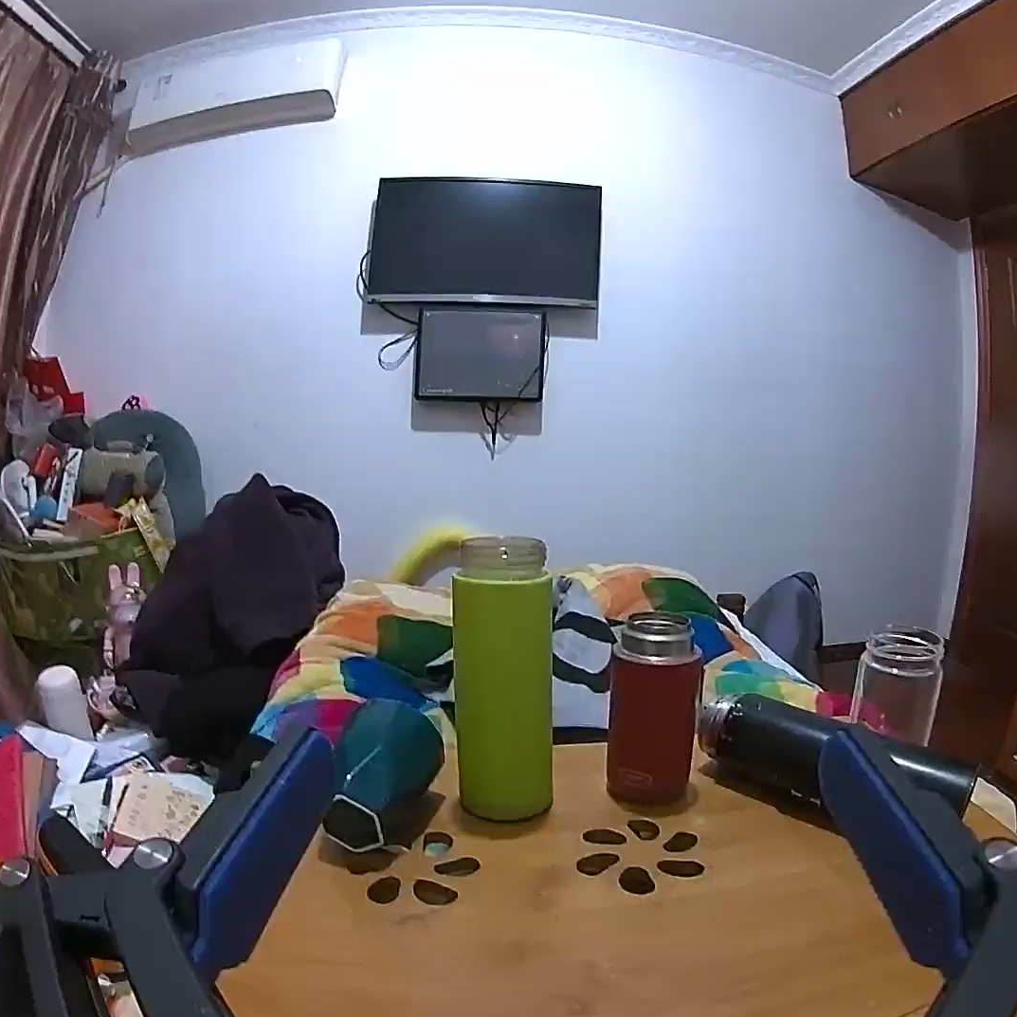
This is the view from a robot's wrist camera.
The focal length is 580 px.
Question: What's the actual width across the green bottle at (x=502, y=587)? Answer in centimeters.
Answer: 6.0 cm, roughly.

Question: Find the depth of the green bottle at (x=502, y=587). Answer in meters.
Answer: Depth: 0.331 m.

